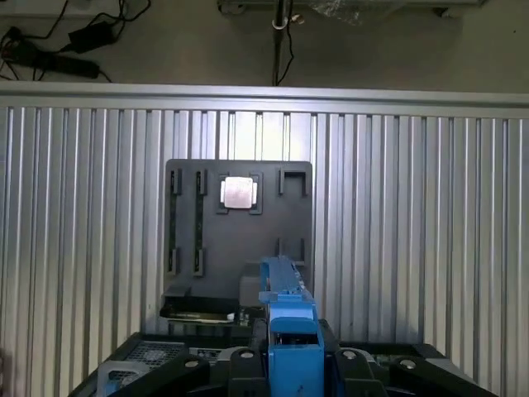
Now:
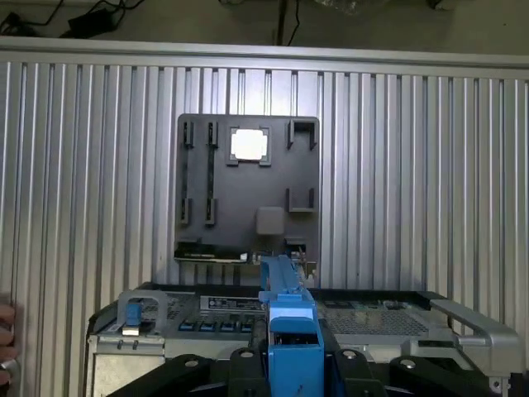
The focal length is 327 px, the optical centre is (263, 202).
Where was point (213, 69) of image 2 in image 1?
[202, 112]
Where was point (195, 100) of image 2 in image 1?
[184, 144]
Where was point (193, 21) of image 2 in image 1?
[194, 33]
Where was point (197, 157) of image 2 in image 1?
[185, 204]
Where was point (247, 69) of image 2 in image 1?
[237, 111]
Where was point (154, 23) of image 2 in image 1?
[154, 35]
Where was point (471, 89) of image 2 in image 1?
[473, 130]
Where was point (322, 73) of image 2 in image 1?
[316, 114]
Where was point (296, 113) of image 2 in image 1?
[288, 158]
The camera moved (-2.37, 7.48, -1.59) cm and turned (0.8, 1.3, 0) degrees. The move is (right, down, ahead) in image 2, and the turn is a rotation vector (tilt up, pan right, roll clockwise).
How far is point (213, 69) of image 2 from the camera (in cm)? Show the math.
Match in image 1: (202, 112)
Lens distortion: small
Corrected for the turn = (202, 112) rotated by (-0.8, -1.3, 0) degrees = (195, 117)
Shift in y = 117 - 69 = 48 px
Pixels from centre = 117 - 202 = -85 px
Depth = (focal length * move down - pixels from centre * move ahead) / shift = (327 * 7.48 - (-85) * (-1.59)) / 48 = (2445.96 - 135.15) / 48 = 2310.81 / 48 = 48.1 cm
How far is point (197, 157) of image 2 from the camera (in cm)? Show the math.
Match in image 1: (185, 204)
Lens distortion: small
Corrected for the turn = (185, 204) rotated by (-0.8, -1.3, 0) degrees = (177, 209)
Shift in y = 209 - 157 = 52 px
Pixels from centre = 209 - 202 = 7 px
Depth = (focal length * move down - pixels from centre * move ahead) / shift = (327 * 7.48 - 7 * (-1.59)) / 52 = (2445.96 - (-11.13)) / 52 = 2457.09 / 52 = 47.3 cm
